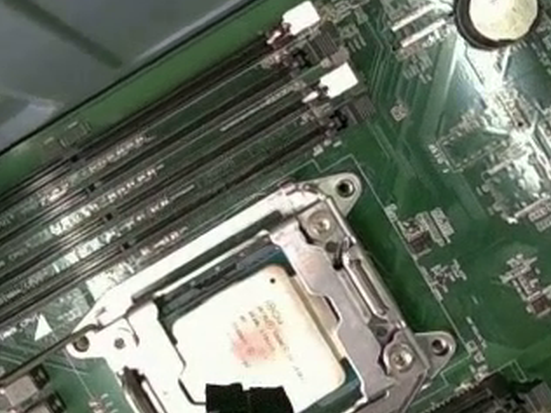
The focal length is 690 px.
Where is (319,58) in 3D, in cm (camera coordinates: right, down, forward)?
(1.2, -4.1, 19.1)

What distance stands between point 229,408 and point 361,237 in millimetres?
83

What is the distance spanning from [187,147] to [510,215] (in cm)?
10.0

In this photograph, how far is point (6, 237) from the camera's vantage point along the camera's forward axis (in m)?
0.21

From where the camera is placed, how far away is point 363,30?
209 millimetres

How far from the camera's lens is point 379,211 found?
0.703ft

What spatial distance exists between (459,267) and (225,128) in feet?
0.27

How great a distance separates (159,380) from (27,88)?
9.9 centimetres

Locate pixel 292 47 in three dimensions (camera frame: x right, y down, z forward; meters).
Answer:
(0.005, -0.047, 0.204)

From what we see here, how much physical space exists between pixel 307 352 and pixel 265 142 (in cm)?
6.4

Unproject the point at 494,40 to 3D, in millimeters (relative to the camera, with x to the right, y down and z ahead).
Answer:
(64, -49, 206)

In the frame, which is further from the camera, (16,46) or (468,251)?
(468,251)

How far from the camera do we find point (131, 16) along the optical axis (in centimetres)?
15.1

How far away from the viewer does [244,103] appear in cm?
20.5

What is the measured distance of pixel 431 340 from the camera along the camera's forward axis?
0.22 m

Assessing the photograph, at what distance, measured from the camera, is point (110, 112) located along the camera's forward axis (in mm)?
206

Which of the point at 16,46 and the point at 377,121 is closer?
the point at 16,46

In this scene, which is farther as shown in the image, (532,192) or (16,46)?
(532,192)

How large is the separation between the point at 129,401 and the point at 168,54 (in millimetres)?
105

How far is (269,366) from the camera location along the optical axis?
20.9 cm

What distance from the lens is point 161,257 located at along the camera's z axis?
0.21 meters
